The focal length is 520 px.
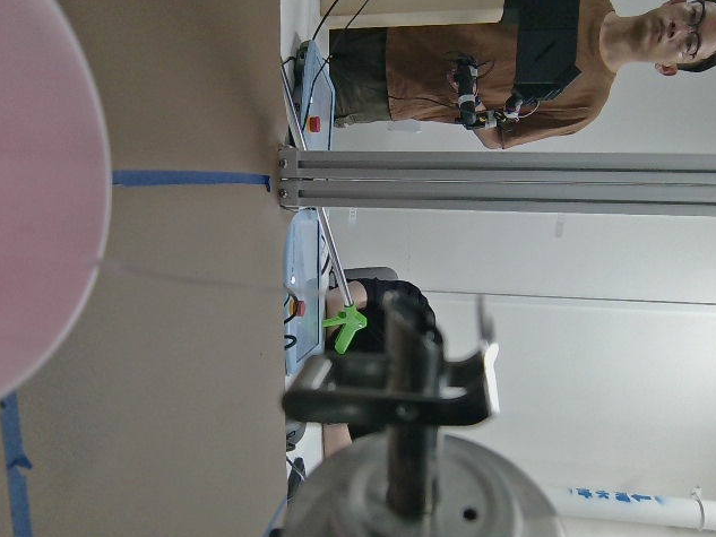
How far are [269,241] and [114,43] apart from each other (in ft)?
0.97

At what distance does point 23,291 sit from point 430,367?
0.13 meters

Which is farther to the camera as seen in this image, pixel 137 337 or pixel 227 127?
pixel 227 127

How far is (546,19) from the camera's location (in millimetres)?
1100

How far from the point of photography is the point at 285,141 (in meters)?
0.61

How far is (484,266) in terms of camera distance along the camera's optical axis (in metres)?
2.52

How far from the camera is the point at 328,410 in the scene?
7.97 inches

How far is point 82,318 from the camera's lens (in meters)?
0.28

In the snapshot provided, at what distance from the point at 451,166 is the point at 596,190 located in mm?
147

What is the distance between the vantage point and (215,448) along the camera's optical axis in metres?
0.46

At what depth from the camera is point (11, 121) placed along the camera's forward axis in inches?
4.27

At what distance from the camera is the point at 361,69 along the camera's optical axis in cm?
152.6

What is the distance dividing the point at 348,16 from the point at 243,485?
3.276ft

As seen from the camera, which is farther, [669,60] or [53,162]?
[669,60]

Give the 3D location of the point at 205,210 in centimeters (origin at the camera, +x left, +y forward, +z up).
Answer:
(12.4, 42.4, 4.7)

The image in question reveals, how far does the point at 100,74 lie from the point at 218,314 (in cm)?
22.4

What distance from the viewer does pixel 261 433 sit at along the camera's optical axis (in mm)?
576

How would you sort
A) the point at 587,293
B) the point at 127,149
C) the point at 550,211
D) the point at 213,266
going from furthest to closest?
the point at 587,293, the point at 550,211, the point at 213,266, the point at 127,149

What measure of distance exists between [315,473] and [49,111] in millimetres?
179

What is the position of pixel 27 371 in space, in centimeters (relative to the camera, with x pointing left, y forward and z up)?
(5.8, 9.2, -1.8)

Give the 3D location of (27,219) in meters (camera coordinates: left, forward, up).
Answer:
(0.071, 0.113, 0.011)

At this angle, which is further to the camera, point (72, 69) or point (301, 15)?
point (301, 15)

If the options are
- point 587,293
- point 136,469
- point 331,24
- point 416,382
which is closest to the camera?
point 416,382
